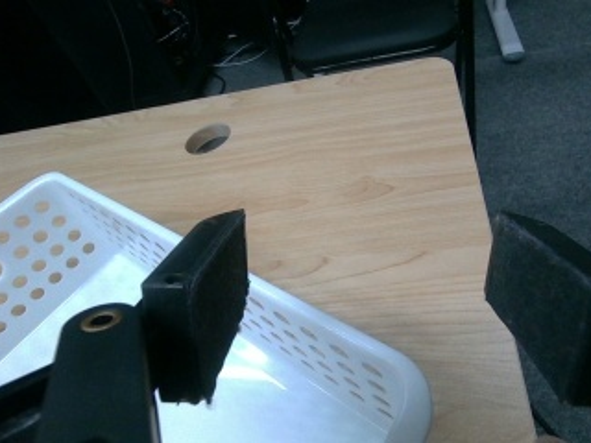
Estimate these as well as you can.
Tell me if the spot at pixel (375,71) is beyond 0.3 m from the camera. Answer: Yes
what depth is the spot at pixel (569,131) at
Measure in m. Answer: About 1.083 m
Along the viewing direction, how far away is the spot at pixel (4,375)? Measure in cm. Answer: About 28.0 cm
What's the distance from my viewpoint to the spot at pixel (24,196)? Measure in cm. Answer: About 27.5 cm
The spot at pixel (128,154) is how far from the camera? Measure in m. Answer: About 0.444 m
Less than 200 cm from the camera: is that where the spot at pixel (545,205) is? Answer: Yes
